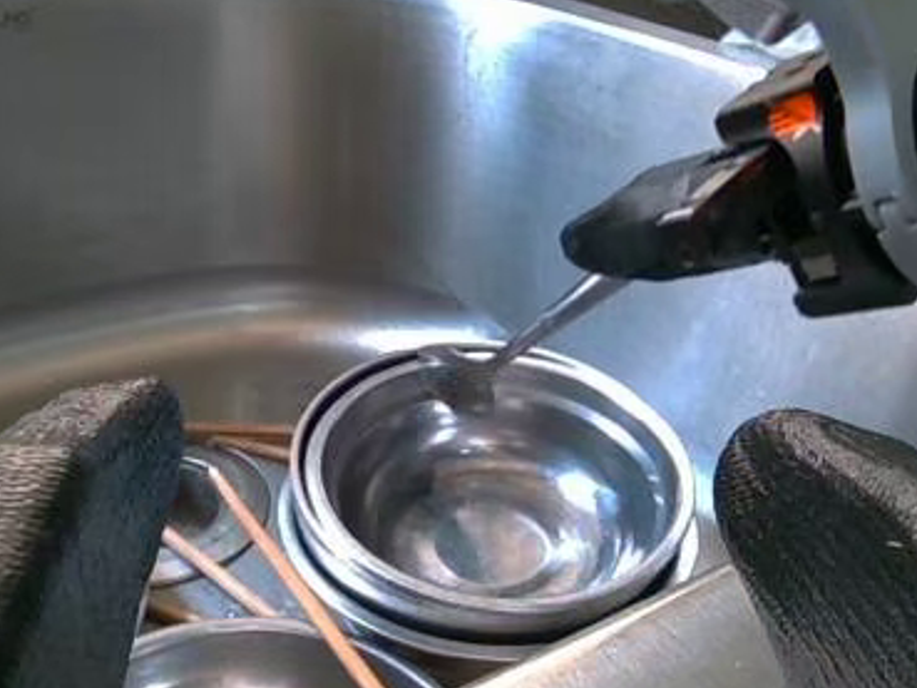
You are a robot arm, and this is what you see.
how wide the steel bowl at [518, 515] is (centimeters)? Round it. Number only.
14

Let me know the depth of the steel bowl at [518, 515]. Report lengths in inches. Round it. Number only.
16

